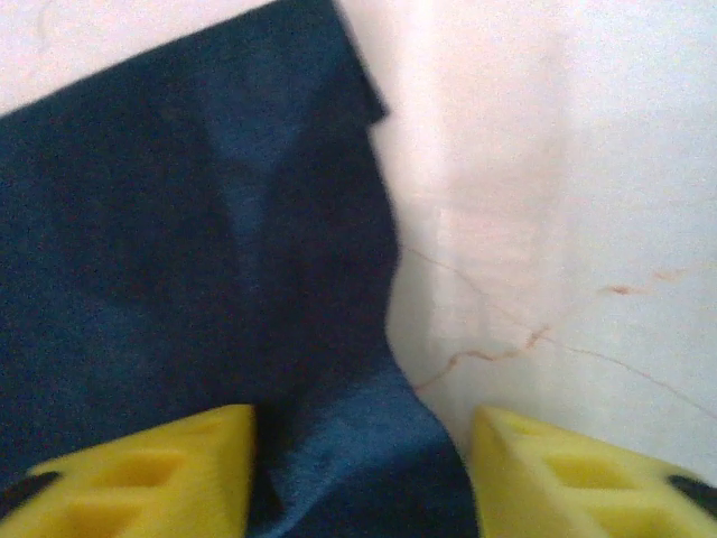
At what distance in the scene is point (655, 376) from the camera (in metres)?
0.094

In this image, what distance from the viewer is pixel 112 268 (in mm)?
94

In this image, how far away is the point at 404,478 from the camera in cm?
9.1

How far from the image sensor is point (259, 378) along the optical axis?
92 millimetres

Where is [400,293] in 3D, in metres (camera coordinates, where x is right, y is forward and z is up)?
(0.009, 0.094, -0.005)

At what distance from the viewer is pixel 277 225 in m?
0.092

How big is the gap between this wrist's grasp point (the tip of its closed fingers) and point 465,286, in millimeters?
37

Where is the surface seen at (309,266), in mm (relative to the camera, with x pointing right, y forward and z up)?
(-10, 92, 1)

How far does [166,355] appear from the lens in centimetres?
9.5

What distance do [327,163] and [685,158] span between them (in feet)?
0.247

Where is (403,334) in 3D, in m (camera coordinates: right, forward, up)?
(0.010, 0.095, -0.014)

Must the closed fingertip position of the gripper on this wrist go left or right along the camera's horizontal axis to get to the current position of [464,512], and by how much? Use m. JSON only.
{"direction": "right", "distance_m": 0.021}

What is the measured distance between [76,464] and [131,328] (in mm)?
34

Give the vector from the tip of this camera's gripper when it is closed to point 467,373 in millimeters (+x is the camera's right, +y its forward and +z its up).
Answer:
(23, 1, 11)

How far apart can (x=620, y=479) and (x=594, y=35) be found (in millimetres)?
85

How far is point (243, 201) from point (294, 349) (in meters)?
0.033

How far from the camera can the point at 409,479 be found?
91mm

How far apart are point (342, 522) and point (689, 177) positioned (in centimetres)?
10.3

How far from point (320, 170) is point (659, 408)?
8.9cm

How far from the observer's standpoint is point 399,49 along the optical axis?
0.304 ft

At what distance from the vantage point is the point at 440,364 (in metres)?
0.095
